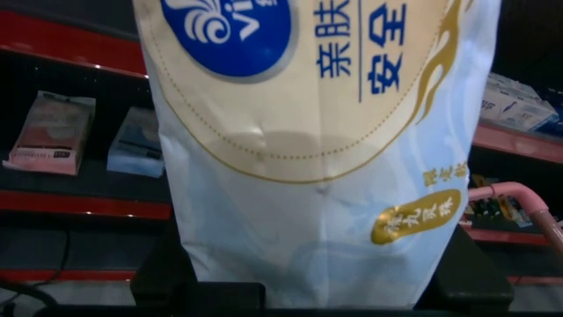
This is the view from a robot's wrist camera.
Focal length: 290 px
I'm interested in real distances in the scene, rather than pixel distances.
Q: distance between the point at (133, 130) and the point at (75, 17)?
39.4 cm or so.
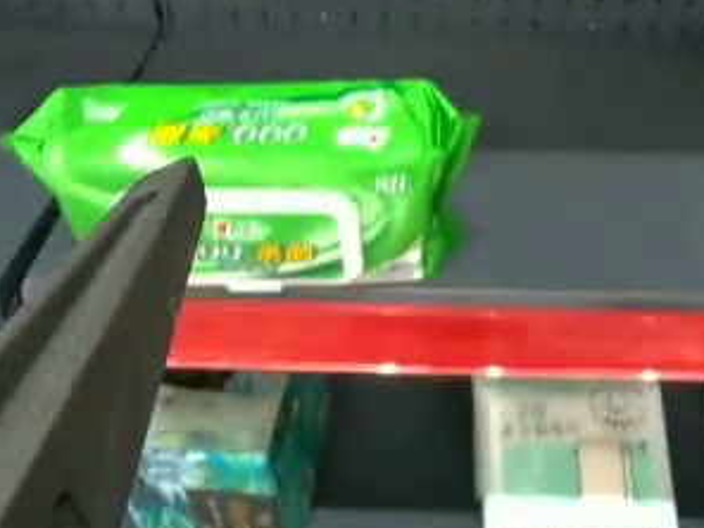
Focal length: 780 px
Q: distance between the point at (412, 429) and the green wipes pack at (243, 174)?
51.9 cm or so.
